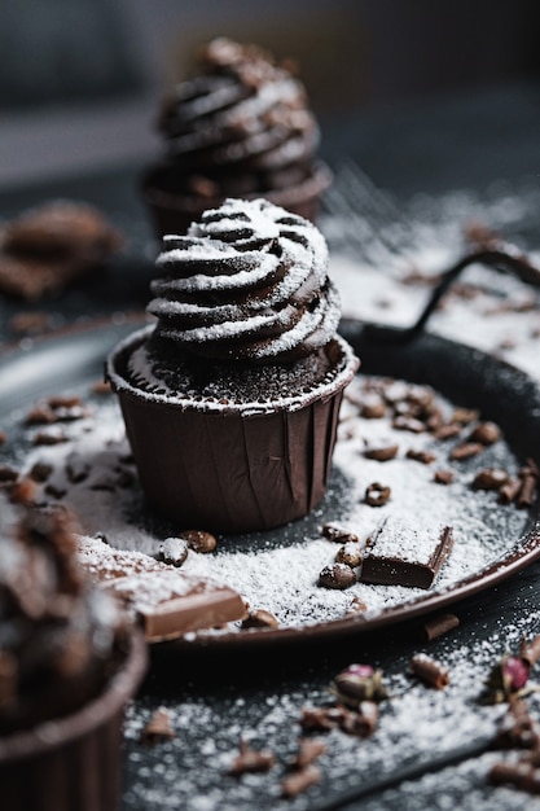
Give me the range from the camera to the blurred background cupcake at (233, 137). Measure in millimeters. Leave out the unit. 611
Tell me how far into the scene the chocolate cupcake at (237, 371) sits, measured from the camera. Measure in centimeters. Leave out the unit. 43
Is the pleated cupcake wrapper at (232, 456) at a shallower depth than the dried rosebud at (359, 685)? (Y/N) N
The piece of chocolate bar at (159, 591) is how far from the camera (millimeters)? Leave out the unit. 377
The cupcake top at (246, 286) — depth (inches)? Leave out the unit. 17
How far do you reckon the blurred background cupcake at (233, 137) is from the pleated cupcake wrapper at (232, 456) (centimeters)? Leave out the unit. 21
